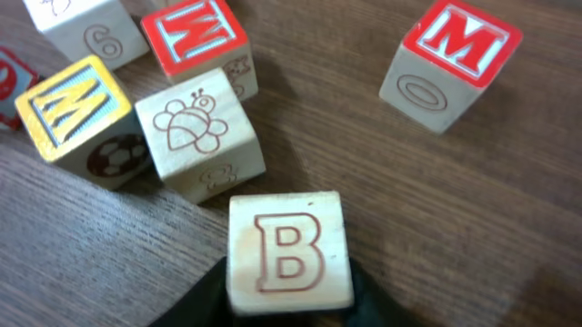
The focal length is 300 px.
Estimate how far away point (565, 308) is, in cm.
9.4
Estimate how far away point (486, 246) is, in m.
0.101
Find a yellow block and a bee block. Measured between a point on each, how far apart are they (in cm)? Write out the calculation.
Yellow block: at (78, 114), depth ≈ 9.0 cm
Bee block: at (201, 132), depth ≈ 8.8 cm
Gap across the image ≈ 3.9 cm
Depth gap = 9.0 - 8.8 = 0.2 cm
Distance = sqrt(gap across the image^2 + depth gap^2) = sqrt(3.9^2 + 0.2^2) = 3.9 cm
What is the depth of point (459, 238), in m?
0.103
